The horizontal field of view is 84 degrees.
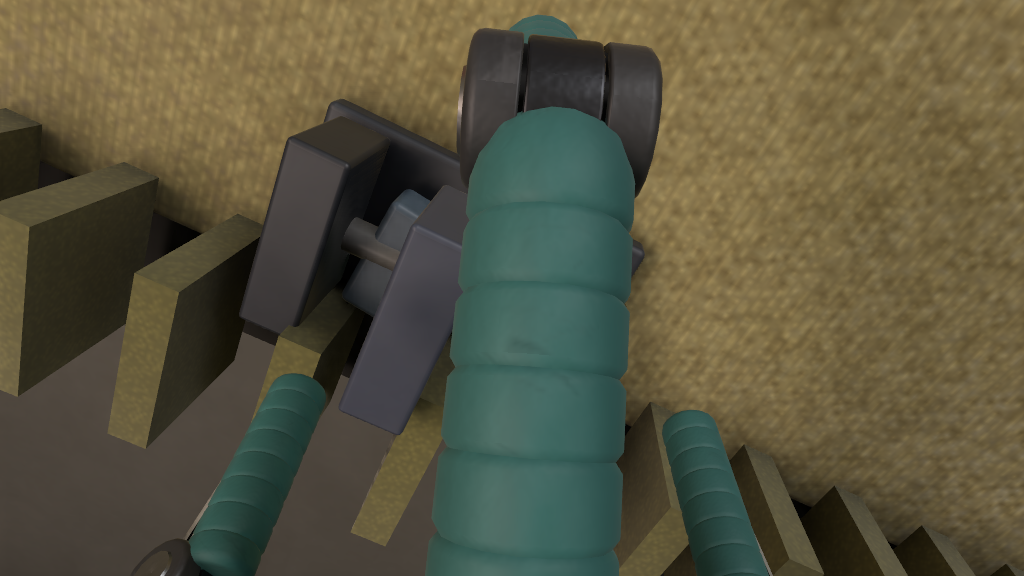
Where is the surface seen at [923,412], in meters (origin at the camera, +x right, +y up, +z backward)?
(0.192, -0.058, -0.265)

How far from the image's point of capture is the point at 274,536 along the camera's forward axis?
156.2 centimetres

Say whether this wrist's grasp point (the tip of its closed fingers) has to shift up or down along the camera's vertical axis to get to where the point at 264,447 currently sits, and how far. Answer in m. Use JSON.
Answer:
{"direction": "down", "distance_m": 0.027}

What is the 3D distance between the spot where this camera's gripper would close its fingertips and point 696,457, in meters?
0.055

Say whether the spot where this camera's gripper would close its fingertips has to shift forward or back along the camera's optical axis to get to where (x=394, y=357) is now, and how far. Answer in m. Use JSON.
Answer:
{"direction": "forward", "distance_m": 0.052}

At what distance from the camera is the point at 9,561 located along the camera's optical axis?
173.1 cm

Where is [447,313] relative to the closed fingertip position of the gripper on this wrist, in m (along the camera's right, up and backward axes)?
(-0.019, -0.001, -0.043)

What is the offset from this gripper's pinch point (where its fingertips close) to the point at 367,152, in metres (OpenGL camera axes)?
(-0.049, 0.054, -0.068)

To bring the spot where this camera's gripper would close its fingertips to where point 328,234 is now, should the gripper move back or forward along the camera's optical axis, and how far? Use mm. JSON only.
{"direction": "forward", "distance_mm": 63}

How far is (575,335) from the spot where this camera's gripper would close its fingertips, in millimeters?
92

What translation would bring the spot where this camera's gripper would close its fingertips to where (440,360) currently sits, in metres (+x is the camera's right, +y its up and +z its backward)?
(-0.028, -0.022, -0.101)

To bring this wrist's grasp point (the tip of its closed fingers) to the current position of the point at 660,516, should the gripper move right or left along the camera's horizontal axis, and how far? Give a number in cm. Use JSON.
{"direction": "right", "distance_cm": 5.9}

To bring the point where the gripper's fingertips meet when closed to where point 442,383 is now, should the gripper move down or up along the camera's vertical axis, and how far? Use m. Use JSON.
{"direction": "down", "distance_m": 0.030}

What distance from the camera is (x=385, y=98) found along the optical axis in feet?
0.752

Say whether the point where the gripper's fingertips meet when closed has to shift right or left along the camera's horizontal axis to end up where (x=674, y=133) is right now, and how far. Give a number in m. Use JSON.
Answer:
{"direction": "right", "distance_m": 0.065}

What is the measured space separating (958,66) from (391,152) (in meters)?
0.210

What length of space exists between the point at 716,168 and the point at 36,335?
27.5 centimetres

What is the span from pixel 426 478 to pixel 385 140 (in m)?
1.319

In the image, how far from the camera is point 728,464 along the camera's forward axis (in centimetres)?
13.4

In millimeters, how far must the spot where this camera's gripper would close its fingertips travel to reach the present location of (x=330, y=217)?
89
